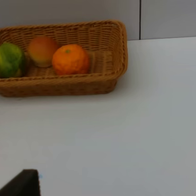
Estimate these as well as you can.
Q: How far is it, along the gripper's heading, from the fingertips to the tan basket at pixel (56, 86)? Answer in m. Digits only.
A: 0.403
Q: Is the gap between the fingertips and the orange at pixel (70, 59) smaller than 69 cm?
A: Yes.
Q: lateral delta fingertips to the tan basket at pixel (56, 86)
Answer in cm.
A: 10.6 left
